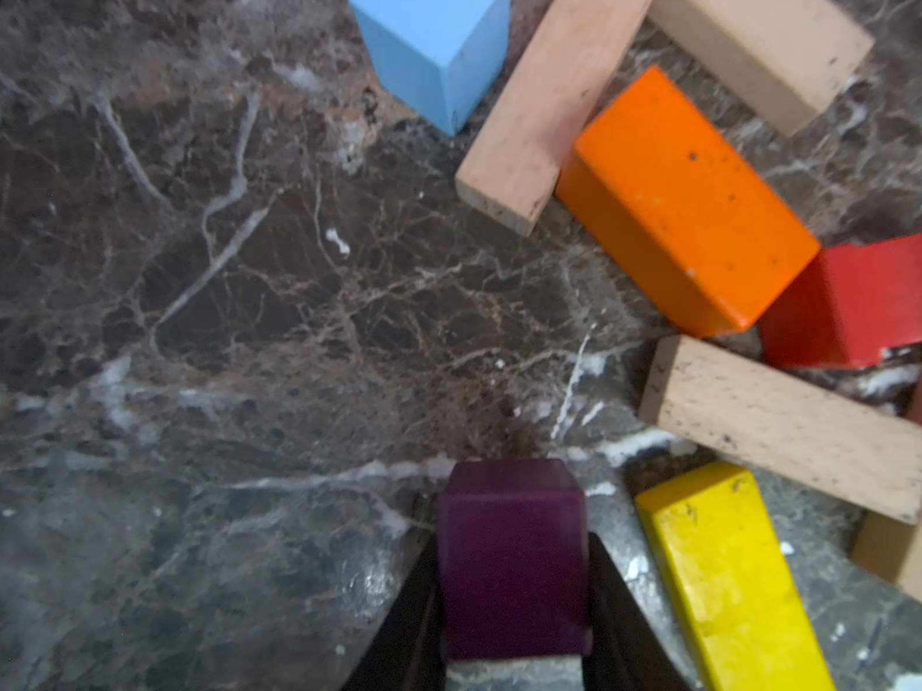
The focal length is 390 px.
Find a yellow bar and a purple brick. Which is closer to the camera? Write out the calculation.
Yellow bar: pixel (732, 585), depth ≈ 10.0 cm
Purple brick: pixel (512, 537), depth ≈ 7.7 cm
Compare the depths: 7.7 < 10.0
Closer to the camera: purple brick
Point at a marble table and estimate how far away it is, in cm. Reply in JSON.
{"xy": [236, 355], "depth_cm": 11.3}
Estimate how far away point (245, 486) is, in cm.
11.0
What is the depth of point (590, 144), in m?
0.093
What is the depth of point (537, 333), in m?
0.118
